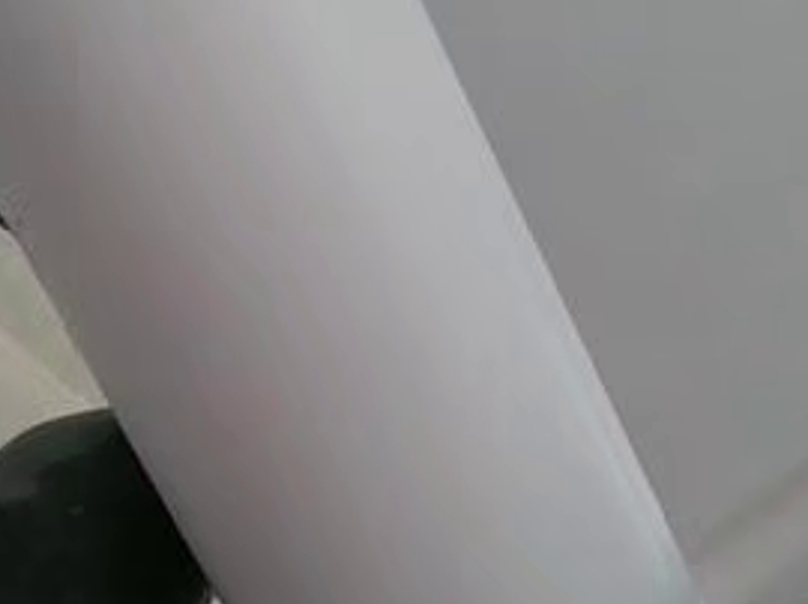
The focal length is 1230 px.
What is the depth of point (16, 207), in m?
0.074
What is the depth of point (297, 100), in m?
0.072
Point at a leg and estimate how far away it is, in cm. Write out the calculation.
Position in the image: (369, 405)
Opposite edges: (148, 465), (537, 248)
Apparent size = √((537 − 148)² + (465 − 248)²) = 445 px
Real size ≈ 2.9 cm
Depth = focal length × real size / apparent size = 1230 × 2.9 / 445 = 8.0 cm
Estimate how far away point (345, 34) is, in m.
0.074
